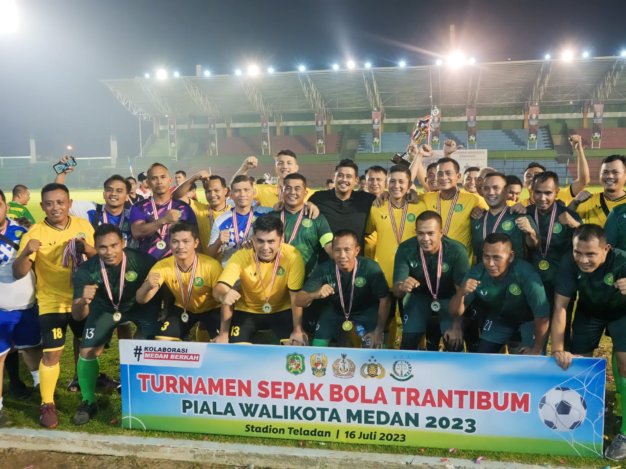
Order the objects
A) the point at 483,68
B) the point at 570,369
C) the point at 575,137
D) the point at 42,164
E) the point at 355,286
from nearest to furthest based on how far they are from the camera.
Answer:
the point at 570,369
the point at 355,286
the point at 575,137
the point at 483,68
the point at 42,164

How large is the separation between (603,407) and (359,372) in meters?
1.91

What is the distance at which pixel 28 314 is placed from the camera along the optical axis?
478 centimetres

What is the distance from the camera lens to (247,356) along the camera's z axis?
3935 mm

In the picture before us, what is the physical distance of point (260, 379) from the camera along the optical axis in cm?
395

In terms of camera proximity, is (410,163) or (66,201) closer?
(66,201)

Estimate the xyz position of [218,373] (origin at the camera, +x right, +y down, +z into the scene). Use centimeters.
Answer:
(-82, 122, 400)

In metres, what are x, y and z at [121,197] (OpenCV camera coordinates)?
(-2.37, -0.46, 5.74)

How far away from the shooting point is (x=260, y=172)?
38.8m

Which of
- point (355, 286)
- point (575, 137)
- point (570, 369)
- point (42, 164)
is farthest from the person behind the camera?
point (42, 164)

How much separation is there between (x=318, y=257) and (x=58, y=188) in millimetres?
2906

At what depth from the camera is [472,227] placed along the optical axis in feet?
16.7

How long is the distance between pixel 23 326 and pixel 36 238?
91cm

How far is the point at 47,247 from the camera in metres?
4.80

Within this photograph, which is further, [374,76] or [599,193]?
[374,76]

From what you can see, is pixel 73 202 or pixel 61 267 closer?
pixel 61 267

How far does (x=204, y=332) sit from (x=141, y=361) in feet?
4.65

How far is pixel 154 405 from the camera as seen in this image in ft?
13.7

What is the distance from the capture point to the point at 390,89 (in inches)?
1546

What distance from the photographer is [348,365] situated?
12.5 feet

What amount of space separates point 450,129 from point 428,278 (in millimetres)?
39626

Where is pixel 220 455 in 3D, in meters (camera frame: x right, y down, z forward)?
(-0.77, 1.85, 3.84)

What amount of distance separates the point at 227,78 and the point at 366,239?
1463 inches
